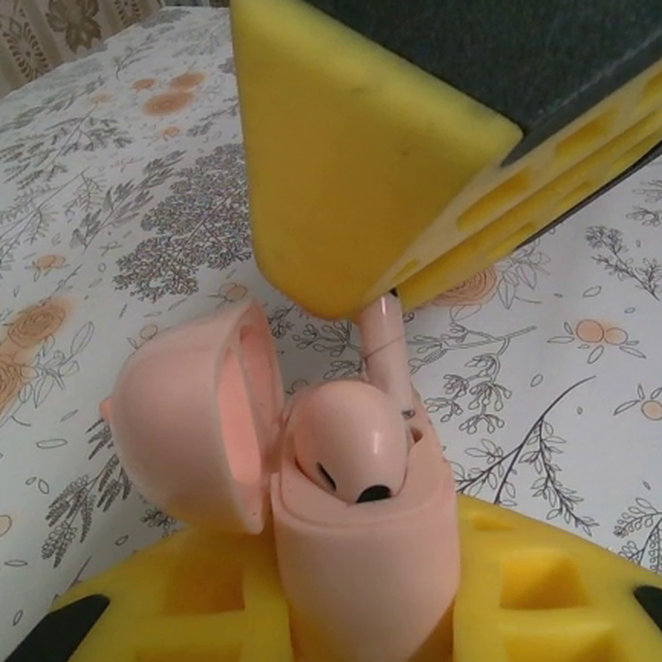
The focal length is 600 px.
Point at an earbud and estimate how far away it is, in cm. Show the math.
Position in the image: (349, 431)
Edge pixels: (334, 381), (368, 501)
Apparent span = √((368 - 334)² + (501 - 381)²) = 125 px
Real span ≈ 1.3 cm
Distance from the camera = focal length × real span / apparent span = 600 × 1.3 / 125 = 6.2 cm
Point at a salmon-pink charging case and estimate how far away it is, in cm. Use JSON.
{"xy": [196, 412], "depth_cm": 5.7}
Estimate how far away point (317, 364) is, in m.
0.249
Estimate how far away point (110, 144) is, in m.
0.424
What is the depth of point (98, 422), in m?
0.240
